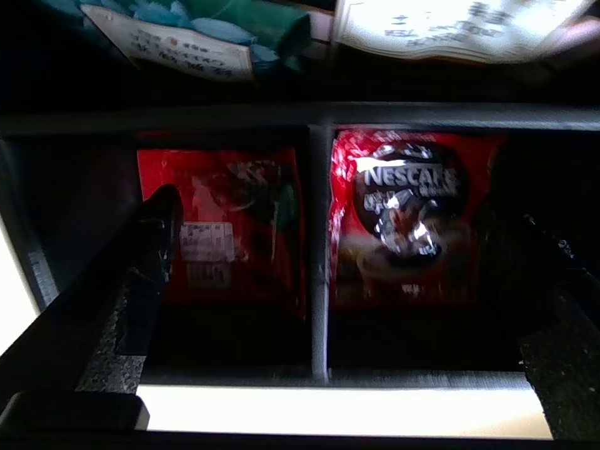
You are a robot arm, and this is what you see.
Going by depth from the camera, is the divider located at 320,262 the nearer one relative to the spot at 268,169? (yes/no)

yes

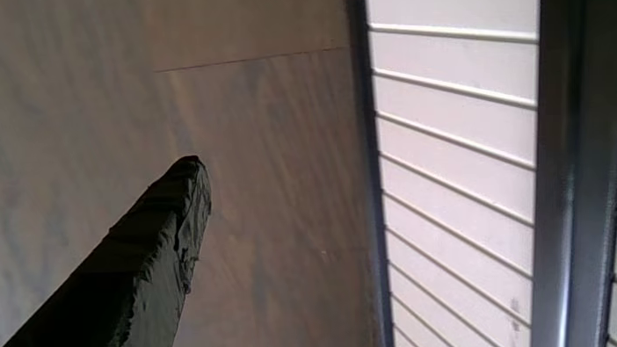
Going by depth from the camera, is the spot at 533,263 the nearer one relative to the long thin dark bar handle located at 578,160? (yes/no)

no

